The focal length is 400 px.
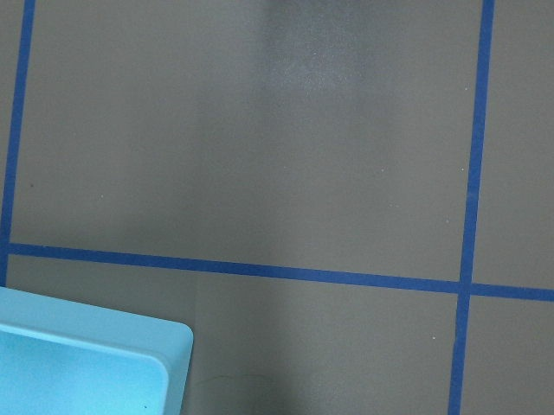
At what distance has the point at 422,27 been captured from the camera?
0.341m

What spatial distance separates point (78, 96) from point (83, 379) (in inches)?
9.83

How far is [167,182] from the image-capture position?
349 mm

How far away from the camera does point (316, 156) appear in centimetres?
34.4

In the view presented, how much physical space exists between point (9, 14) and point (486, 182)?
1.460ft

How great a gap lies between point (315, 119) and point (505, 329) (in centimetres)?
24.0

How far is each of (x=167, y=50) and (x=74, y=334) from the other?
0.791 ft

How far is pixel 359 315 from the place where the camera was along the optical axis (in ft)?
1.121

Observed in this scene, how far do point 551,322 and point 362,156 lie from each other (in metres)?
0.213

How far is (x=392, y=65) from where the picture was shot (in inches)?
13.47

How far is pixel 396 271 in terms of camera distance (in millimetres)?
341

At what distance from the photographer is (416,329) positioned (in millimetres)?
340

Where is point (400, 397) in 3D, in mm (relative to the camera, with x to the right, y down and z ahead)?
(105, 163, 340)

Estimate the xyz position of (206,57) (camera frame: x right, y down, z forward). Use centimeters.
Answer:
(-6.2, -13.0, 34.9)

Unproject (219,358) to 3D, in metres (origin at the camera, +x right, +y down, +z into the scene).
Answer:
(-0.050, 0.132, 0.346)

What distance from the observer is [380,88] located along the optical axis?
34.2 centimetres

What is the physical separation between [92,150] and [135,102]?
57 mm

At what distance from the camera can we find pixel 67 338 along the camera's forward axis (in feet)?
0.853
